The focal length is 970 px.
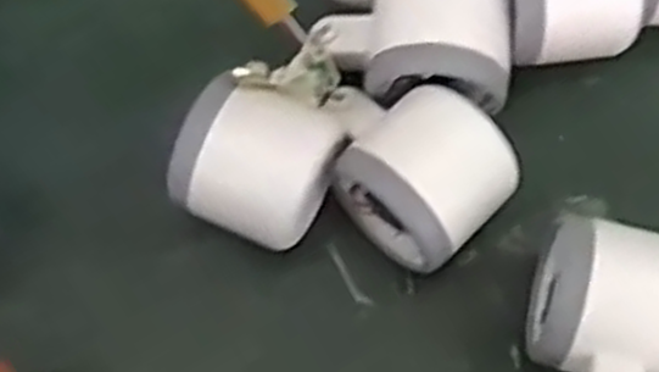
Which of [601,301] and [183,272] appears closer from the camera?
[601,301]

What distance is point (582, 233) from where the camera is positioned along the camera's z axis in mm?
364

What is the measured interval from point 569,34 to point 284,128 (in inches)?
5.06

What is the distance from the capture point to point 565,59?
0.421 m

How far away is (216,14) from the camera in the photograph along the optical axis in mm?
446

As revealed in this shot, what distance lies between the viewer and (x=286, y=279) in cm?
40.3

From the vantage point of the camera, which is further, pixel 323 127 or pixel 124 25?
pixel 124 25

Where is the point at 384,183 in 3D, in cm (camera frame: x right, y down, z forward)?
(2.1, -0.1, 38.0)

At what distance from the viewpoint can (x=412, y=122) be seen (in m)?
0.384

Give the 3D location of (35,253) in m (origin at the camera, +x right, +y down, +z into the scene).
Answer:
(-0.123, 0.028, 0.409)

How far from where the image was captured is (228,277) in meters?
0.402

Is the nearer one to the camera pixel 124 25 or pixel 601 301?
pixel 601 301

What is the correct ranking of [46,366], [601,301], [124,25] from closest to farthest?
[601,301] → [46,366] → [124,25]

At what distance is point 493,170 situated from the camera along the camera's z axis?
0.385 m

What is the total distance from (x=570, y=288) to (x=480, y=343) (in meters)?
0.054

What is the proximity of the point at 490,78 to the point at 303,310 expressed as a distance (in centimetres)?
12.1

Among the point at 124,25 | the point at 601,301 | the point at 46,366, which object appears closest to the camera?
the point at 601,301

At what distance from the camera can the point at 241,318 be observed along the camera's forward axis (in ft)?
1.309

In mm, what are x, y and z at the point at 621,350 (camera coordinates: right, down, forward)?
(106, 60, 354)

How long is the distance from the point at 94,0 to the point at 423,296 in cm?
20.4

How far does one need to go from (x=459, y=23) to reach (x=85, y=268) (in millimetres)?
186

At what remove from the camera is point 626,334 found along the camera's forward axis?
0.354 meters

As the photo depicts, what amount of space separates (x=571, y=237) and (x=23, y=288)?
0.737ft
